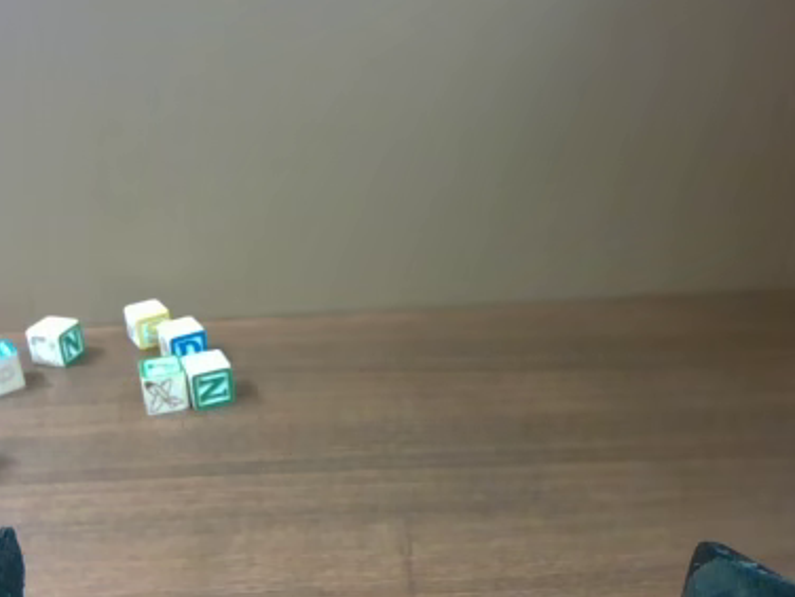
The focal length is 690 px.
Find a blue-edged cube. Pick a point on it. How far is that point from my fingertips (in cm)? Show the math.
Where the fingertips would meet: at (351, 576), depth ≈ 9.5 cm
Blue-edged cube: at (206, 367), depth ≈ 48.5 cm
Ahead = object depth - fingertip depth = 48.5 - 9.5 = 39.0 cm
Right of the fingertips ≈ -10.3 cm
Down from the fingertips ≈ -0.4 cm
Total distance = √(ahead² + right² + down²) = √(39.0² + (-10.3)² + (-0.4)²) = 40.3 cm
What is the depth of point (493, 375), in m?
0.526
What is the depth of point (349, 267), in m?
0.624
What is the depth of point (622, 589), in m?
0.335
